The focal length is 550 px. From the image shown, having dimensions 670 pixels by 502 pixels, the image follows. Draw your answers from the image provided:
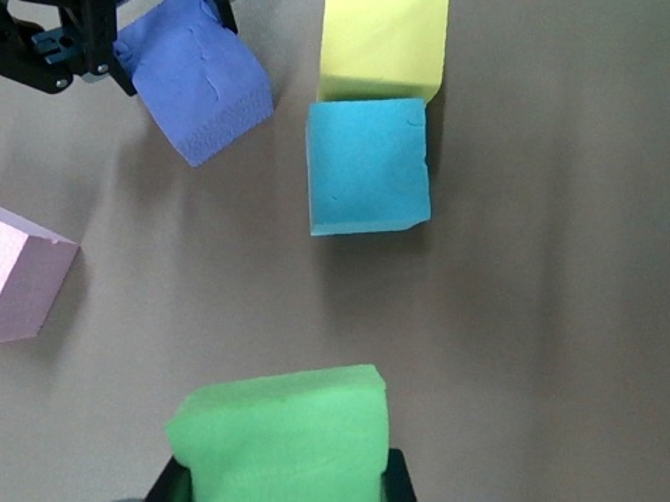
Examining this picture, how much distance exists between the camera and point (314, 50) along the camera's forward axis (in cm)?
34.2

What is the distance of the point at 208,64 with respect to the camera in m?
0.274

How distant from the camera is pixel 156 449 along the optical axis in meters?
0.319

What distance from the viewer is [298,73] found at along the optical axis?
340 millimetres

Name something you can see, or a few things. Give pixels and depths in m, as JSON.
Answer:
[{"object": "green block", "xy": [277, 487], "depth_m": 0.134}, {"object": "yellow block", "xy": [385, 32], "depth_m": 0.284}, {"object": "teal-blue block", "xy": [368, 167], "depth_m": 0.279}]

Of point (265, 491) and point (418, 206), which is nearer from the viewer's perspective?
point (265, 491)

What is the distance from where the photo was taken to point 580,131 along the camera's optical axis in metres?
0.349

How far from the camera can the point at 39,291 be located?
11.78 inches

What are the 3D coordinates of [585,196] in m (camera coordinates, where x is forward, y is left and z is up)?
(0.346, -0.155, 0.034)

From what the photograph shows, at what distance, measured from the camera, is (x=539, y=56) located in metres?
0.351

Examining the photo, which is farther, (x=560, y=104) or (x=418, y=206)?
(x=560, y=104)

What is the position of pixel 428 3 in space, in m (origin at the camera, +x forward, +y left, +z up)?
(0.286, -0.047, 0.124)

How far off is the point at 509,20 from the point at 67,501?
0.396m

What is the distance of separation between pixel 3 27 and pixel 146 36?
0.246 ft

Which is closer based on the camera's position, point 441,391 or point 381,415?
point 381,415

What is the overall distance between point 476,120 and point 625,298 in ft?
0.472

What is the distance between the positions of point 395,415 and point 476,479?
6.4 cm

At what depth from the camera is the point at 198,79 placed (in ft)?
0.897
